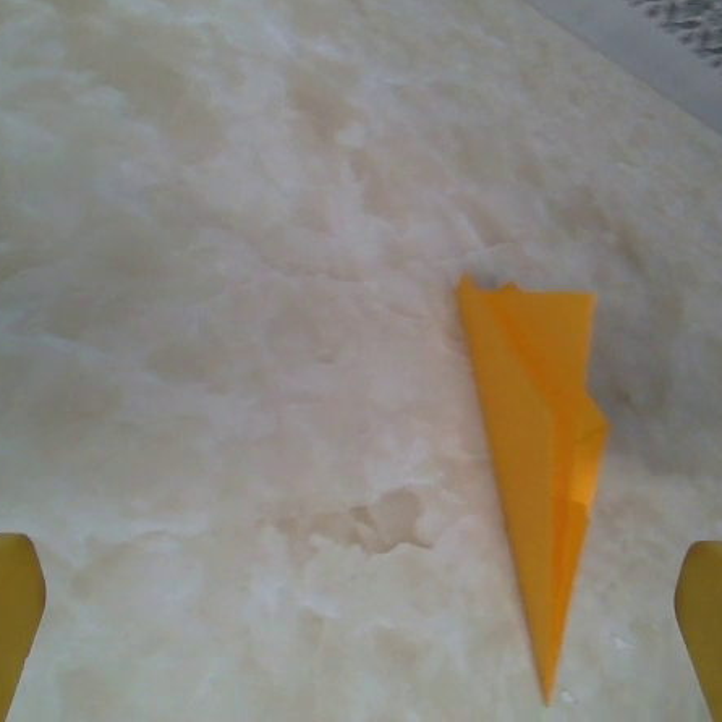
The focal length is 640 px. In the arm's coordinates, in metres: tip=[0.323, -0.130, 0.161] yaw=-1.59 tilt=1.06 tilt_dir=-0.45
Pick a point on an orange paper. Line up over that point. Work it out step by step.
Orange paper: at (528, 337)
Going straight down, the gripper lands at: (82, 612)
Error right in the image ≈ 0.174 m
Error up in the image ≈ 0.129 m
Image right, in the arm's axes = (cos(yaw), sin(yaw)) = (cos(-1.59), sin(-1.59)) = (-0.019, -1.000)
Image up, in the arm's axes = (-sin(yaw), cos(yaw)) = (1.000, -0.019)
Move = error right × image right + error up × image up = 0.174 × (-0.019, -1.000) + 0.129 × (1.000, -0.019) = (0.126, -0.176) m
New position = tip + move = (0.323, -0.130) + (0.126, -0.176) = (0.449, -0.306) m
Distance to move = √(0.126² + (-0.176)²) = 0.216 m
Already lined up (within 0.02 m)? 0.216 ≥ 0.02, so no
